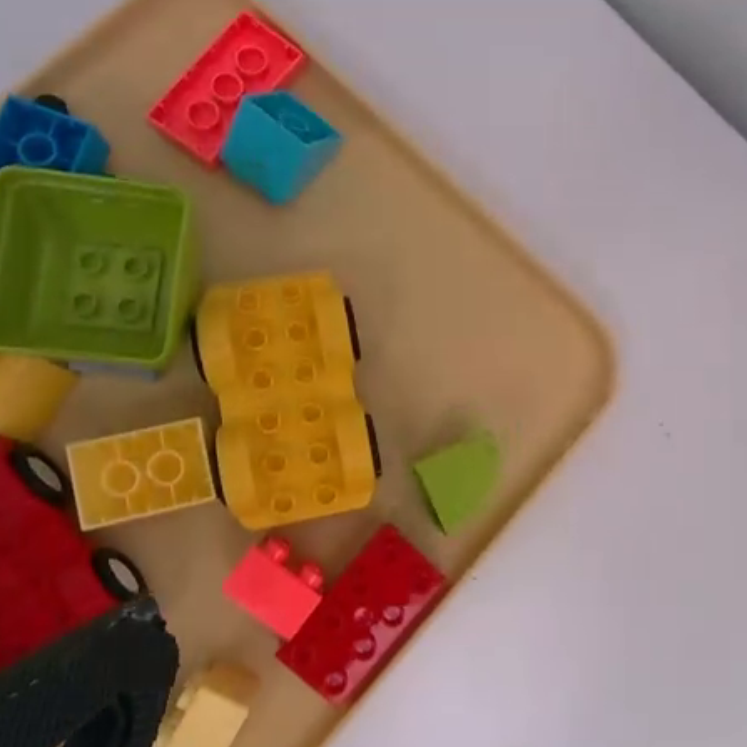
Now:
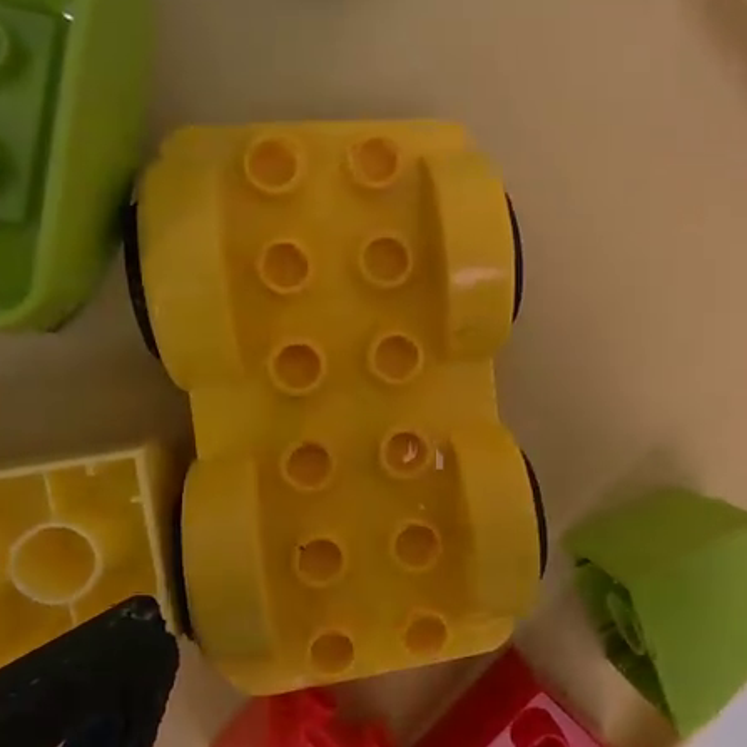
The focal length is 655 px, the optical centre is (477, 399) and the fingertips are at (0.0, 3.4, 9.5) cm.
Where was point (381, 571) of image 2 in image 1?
[303, 467]
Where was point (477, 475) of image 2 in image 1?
[341, 422]
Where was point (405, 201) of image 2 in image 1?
[302, 309]
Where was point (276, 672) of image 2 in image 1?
[260, 516]
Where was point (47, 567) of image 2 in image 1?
[162, 470]
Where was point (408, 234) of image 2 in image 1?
[305, 322]
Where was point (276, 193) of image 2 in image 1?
[249, 310]
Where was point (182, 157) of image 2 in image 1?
[212, 300]
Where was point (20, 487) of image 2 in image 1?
[150, 436]
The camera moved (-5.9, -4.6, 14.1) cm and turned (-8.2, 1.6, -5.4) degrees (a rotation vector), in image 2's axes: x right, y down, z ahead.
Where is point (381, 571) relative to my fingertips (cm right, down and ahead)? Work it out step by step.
Match in image 1: (303, 467)
Lens distortion: small
With the camera's turn undone = (303, 467) rotated by (8.2, -1.6, 5.4) degrees = (283, 356)
Shift in y = 356 - 571 = -215 px
Pixels from centre = 356 - 399 = -43 px
Depth = (focal length · move down - pixels from centre · move ahead) / shift = (655 · (-4.6) - (-43) · 14.1) / (-215) = (-3013 - (-606.3)) / (-215) = -2406.7 / (-215) = 11.2 cm
Right of the camera = (x - centre x) · depth / focal length = (381 - 477) · 11.2 / 655 = -1.6 cm
Down from the camera = (y - centre y) · depth / focal length = (571 - 399) · 11.2 / 655 = 2.9 cm
From the fingertips = (right, down, depth) - fingertips = (-1.6, 2.9, 11.2) - (0.0, 3.4, 9.5) = (-1.6, -0.5, 1.7) cm
Between the fingers? no
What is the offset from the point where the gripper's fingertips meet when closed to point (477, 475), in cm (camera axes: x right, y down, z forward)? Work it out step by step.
Match in image 1: (341, 422)
Lens distortion: small
With the camera's turn undone = (341, 422) rotated by (8.2, -1.6, 5.4) degrees = (324, 314)
Shift in y = 314 - 475 = -161 px
Pixels from centre = 314 - 399 = -85 px
Depth = (focal length · move down - pixels from centre · move ahead) / shift = (655 · (-4.6) - (-85) · 14.1) / (-161) = (-3013 - (-1198.5)) / (-161) = -1814.5 / (-161) = 11.3 cm
Right of the camera = (x - centre x) · depth / focal length = (477 - 477) · 11.3 / 655 = 0.0 cm
Down from the camera = (y - centre y) · depth / focal length = (475 - 399) · 11.3 / 655 = 1.3 cm
From the fingertips = (right, down, depth) - fingertips = (0.0, 1.3, 11.3) - (0.0, 3.4, 9.5) = (0.0, -2.1, 1.8) cm
Between the fingers? no
